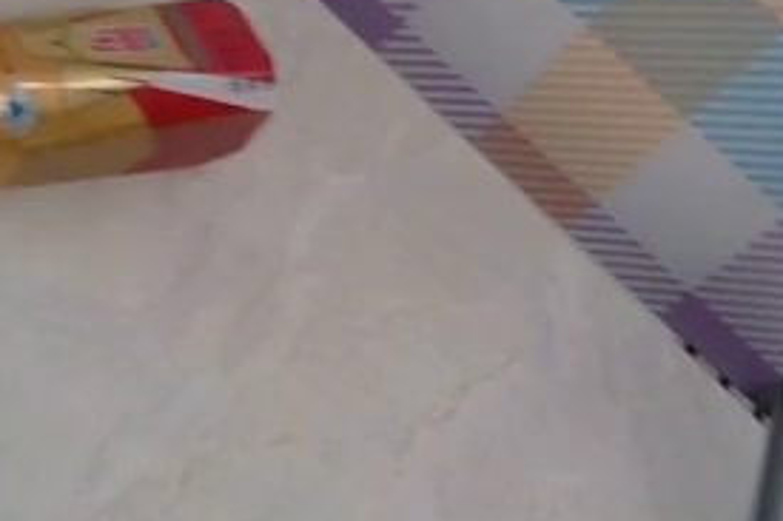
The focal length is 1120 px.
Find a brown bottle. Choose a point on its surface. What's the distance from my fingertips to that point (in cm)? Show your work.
Where the fingertips would meet: at (471, 520), depth ≈ 9.3 cm
Brown bottle: at (121, 92), depth ≈ 43.4 cm
Forward = object depth - fingertip depth = 43.4 - 9.3 = 34.1 cm
Right of the fingertips ≈ -13.3 cm
Down from the fingertips ≈ -3.7 cm
Straight-line distance = sqrt(forward^2 + right^2 + down^2) = sqrt(34.1^2 + (-13.3)^2 + (-3.7)^2) = 36.8 cm
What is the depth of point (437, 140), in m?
0.657
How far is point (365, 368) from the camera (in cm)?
50.5
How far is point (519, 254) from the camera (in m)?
0.634
